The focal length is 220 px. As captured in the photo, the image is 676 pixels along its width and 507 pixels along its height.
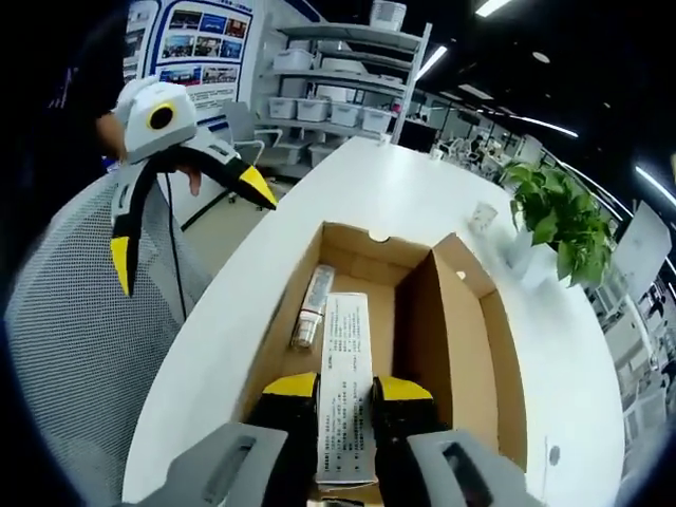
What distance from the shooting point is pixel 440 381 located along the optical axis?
0.553 ft

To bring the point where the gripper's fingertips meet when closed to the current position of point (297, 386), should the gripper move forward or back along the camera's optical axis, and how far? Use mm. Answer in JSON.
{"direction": "back", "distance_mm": 40}

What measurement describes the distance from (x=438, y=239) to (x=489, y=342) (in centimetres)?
28.1

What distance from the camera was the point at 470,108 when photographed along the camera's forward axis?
4186 millimetres

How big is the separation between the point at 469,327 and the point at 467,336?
0.86 inches

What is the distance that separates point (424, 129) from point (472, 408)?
268.1 centimetres

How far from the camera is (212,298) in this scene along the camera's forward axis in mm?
267

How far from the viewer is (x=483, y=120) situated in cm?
426.9

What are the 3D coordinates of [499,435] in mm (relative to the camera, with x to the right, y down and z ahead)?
(192, 209, 177)

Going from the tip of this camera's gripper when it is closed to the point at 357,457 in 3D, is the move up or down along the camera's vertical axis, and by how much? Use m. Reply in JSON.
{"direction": "down", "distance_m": 0.027}

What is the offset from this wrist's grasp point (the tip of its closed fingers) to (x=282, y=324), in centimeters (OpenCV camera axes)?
(-7.3, -0.6, 7.0)

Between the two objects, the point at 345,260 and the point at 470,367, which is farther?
the point at 345,260

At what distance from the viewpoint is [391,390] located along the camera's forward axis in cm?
8.9

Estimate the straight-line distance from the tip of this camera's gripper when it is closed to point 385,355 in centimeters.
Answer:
14.5

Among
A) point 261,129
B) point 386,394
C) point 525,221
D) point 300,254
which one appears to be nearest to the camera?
point 386,394

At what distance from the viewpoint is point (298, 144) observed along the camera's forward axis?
2103mm

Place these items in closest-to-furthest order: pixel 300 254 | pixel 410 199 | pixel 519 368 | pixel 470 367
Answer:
1. pixel 470 367
2. pixel 519 368
3. pixel 300 254
4. pixel 410 199

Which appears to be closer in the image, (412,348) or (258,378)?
(258,378)

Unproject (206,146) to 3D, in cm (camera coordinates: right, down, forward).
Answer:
(-14.2, -12.6, 16.3)

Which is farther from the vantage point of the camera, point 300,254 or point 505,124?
point 505,124

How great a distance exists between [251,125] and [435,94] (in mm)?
5382

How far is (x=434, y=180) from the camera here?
86.2 centimetres

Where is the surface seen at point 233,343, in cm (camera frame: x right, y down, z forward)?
(-13.7, 8.6, 23.1)

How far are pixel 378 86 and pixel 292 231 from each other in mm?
2183

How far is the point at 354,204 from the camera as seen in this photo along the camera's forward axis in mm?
526

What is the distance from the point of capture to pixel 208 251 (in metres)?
1.356

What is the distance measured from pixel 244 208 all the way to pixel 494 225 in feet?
6.197
